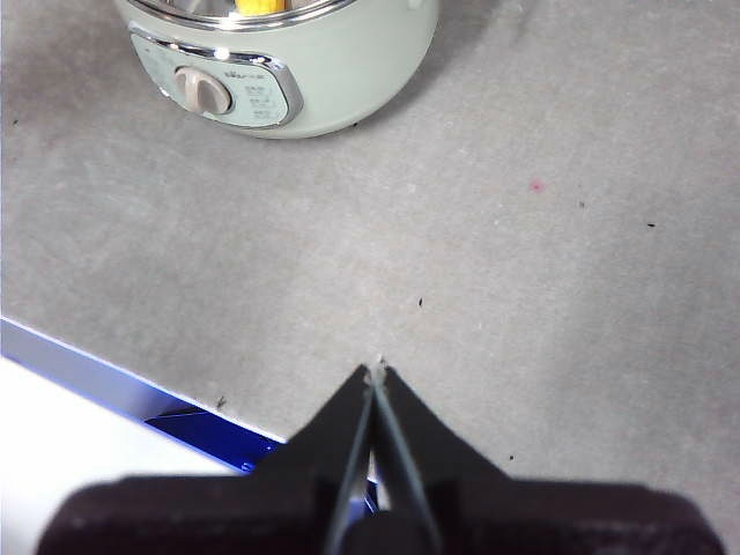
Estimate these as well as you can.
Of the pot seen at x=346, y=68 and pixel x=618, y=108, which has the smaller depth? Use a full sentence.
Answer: Between the pot seen at x=346, y=68 and pixel x=618, y=108, the one more in the foreground is the pot seen at x=346, y=68.
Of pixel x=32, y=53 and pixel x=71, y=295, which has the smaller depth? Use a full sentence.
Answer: Between pixel x=32, y=53 and pixel x=71, y=295, the one more in the foreground is pixel x=71, y=295.
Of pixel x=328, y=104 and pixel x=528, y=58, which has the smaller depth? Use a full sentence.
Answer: Between pixel x=328, y=104 and pixel x=528, y=58, the one more in the foreground is pixel x=328, y=104.
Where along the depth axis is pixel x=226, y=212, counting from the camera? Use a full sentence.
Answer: The camera sees pixel x=226, y=212 at a depth of 42.4 centimetres.
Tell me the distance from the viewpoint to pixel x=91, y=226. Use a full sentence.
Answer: The estimated depth of pixel x=91, y=226 from the camera is 42.5 centimetres.
